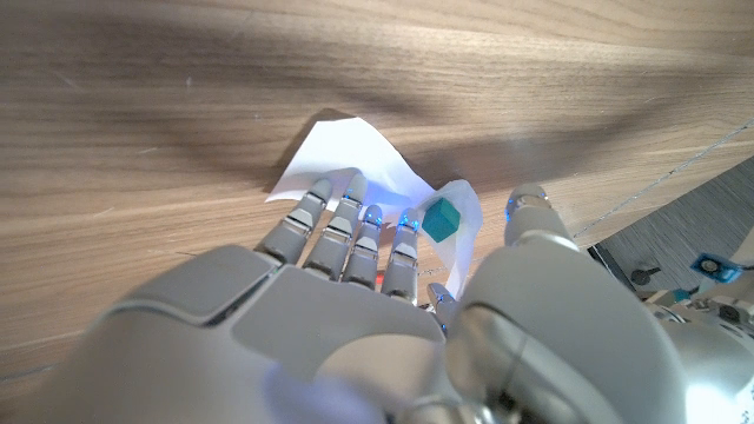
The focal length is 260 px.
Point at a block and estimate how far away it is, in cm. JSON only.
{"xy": [441, 222], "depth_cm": 18.1}
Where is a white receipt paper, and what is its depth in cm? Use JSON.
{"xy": [344, 147], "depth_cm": 15.2}
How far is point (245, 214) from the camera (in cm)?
18.6
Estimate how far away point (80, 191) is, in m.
0.134
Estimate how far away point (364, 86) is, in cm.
13.3
